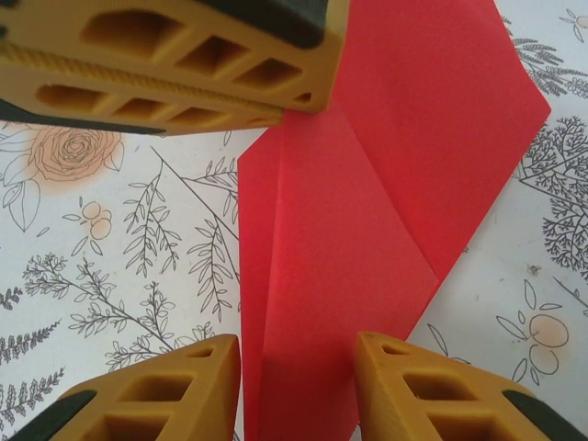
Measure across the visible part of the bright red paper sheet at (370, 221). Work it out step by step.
Actual size ≈ 9.4 cm
Edges: (250, 147), (448, 269)
Size in the image = √((448 - 250)² + (269 - 147)²) = 233 px
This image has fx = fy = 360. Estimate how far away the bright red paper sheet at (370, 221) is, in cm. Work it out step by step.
Distance from the camera = focal length × actual size / size in the image = 360 × 9.4 / 233 = 14.5 cm
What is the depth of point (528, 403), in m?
0.060
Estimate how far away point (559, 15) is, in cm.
18.1
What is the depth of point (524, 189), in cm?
14.7
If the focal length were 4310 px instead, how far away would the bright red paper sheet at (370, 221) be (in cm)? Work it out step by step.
Distance from the camera = focal length × actual size / size in the image = 4310 × 9.4 / 233 = 173.9 cm
